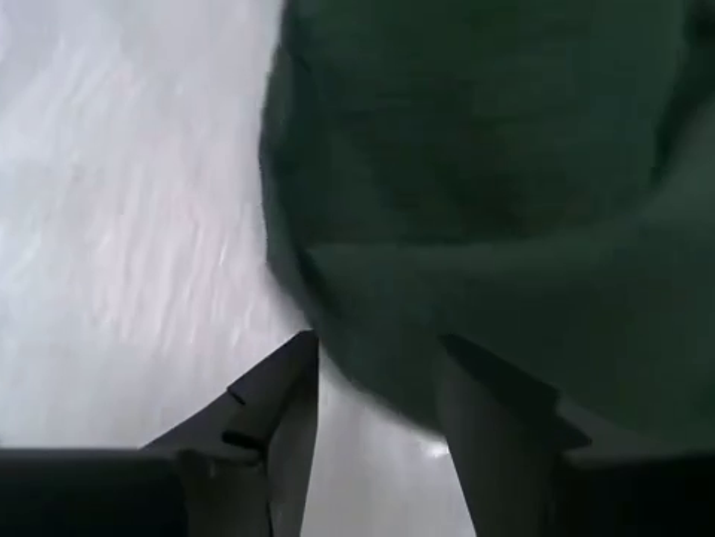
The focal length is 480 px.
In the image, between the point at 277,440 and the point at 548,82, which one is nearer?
the point at 277,440

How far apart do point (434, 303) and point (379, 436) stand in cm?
4.9

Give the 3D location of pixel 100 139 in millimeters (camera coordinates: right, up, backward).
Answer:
(-108, 54, -197)

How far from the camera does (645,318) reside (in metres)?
0.169

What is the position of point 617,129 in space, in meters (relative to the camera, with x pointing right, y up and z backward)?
(0.100, 0.054, -0.191)

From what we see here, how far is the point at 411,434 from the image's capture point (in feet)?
0.539

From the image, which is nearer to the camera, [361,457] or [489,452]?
[489,452]

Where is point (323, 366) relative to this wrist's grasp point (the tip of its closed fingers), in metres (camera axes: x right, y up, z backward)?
(-0.017, -0.015, -0.060)

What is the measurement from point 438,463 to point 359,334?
50 mm

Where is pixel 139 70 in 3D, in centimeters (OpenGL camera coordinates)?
(-9.8, 8.8, -21.0)

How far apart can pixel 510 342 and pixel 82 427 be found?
149 millimetres

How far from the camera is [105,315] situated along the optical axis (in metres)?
0.172

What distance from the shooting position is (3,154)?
0.192 metres

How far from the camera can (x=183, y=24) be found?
220mm

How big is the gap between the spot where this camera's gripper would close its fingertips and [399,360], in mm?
60

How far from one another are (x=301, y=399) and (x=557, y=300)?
0.393 feet

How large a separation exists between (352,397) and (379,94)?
0.393 feet

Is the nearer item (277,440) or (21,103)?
(277,440)

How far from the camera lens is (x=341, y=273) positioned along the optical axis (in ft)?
0.569

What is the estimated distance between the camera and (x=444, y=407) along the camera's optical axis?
0.321 feet

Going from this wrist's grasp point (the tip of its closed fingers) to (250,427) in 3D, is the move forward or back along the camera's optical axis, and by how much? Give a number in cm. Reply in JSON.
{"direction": "back", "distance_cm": 4.7}

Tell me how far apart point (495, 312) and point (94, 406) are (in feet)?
0.466

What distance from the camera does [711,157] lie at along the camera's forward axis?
18.8 centimetres

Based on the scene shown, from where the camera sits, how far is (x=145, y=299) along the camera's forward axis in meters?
0.174

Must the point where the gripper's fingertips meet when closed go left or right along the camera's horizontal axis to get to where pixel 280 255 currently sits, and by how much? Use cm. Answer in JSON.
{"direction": "left", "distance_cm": 3.4}
